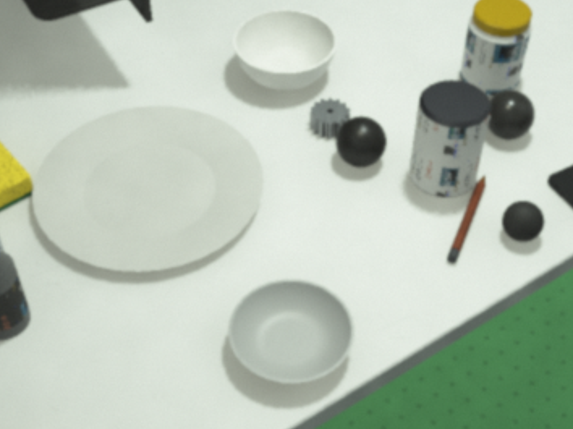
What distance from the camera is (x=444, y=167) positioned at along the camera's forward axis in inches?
39.02

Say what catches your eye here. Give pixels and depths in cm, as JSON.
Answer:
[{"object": "jar", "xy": [496, 42], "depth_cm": 107.8}, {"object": "bowl", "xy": [285, 47], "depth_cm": 118.8}, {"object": "pencil", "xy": [466, 220], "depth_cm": 99.3}]

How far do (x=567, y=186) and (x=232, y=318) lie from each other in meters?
0.40

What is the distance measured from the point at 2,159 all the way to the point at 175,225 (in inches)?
8.15

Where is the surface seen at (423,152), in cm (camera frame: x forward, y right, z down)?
(99.5, 14.4, -6.5)

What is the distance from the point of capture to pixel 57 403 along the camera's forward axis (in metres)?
0.86

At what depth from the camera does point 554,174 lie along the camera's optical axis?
104.2cm

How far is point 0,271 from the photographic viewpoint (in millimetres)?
848

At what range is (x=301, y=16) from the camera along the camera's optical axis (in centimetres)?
117.2

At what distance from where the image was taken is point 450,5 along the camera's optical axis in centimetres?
126.7

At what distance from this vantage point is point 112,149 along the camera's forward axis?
3.512 feet

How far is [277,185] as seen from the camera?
1041 millimetres

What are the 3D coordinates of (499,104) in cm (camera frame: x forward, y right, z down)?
(105.6, 23.8, -12.3)
